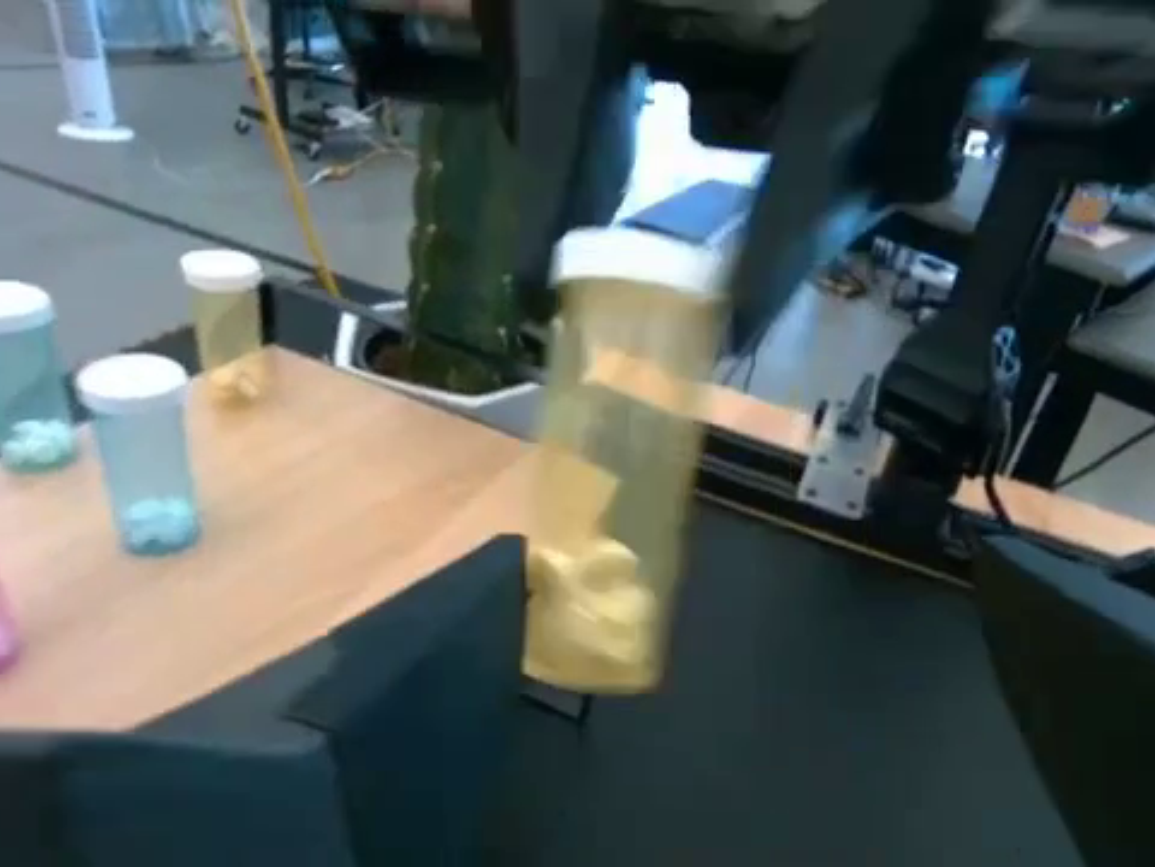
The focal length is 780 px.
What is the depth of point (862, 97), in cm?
11.5
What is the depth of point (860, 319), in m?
3.227
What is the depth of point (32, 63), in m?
4.095
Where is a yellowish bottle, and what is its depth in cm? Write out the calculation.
Location: (222, 273)
Endpoints: (219, 251), (233, 402)
Apparent size = √((233 − 219)² + (402 − 251)²) = 152 px
Real size ≈ 6.4 cm
Distance from the camera = focal length × real size / apparent size = 780 × 6.4 / 152 = 32.8 cm
